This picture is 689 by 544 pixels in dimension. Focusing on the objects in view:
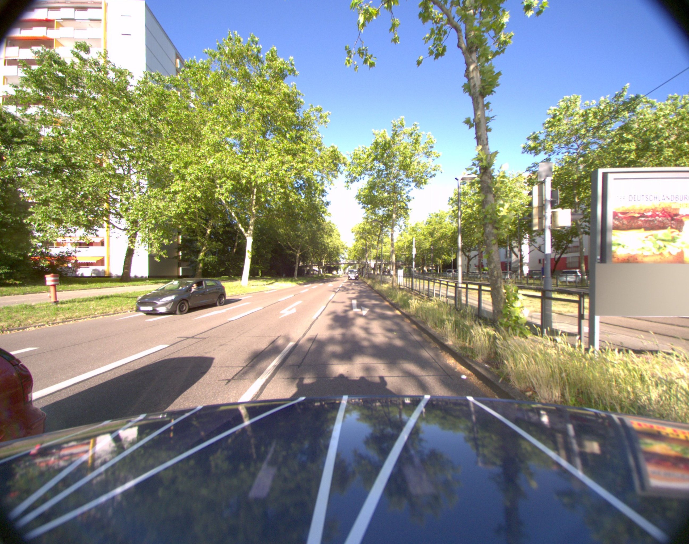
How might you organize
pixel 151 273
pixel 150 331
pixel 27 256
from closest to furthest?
pixel 150 331
pixel 27 256
pixel 151 273

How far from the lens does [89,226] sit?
14975 mm

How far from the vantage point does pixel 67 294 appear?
1362 cm

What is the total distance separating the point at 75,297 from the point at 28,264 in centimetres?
540

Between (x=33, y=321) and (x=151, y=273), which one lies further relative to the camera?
(x=151, y=273)

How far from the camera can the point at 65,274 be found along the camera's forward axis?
17366mm

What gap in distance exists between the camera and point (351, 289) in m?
23.3

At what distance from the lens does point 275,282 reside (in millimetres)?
30534

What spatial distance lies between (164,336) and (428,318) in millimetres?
7585

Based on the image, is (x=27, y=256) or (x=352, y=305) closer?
(x=352, y=305)

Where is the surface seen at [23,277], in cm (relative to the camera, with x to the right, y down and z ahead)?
(-1853, 17, 1392)

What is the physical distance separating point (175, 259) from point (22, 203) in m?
28.3

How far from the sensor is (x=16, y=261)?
1423 cm

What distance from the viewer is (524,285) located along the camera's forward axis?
1951 centimetres

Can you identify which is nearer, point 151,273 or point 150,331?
point 150,331

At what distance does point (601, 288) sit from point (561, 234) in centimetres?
283

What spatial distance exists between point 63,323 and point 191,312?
3834 mm

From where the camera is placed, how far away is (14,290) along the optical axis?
1292 centimetres

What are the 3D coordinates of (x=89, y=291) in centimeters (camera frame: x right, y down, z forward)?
(-1630, 108, 1538)

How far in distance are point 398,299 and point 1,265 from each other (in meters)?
21.4

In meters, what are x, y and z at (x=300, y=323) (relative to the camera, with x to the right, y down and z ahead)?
(-1.53, 1.66, 8.24)

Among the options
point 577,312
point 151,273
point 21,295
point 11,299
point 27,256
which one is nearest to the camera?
point 577,312

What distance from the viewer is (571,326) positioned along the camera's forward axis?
257 inches
